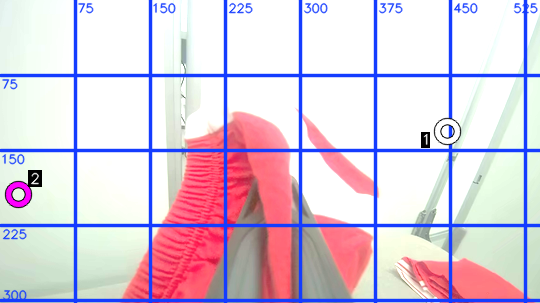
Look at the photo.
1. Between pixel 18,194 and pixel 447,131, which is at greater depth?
Pixel 447,131.
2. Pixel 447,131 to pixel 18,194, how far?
~128.9 cm.
